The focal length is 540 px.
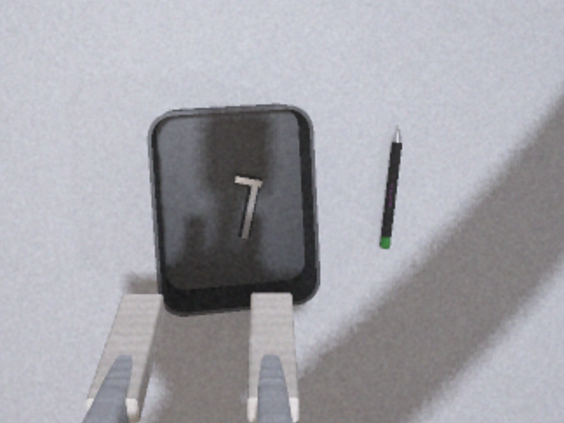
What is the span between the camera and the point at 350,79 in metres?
0.357

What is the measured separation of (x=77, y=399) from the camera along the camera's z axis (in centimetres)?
37.7

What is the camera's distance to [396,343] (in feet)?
1.326

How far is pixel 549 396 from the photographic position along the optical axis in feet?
1.418

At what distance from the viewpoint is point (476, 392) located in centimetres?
42.2

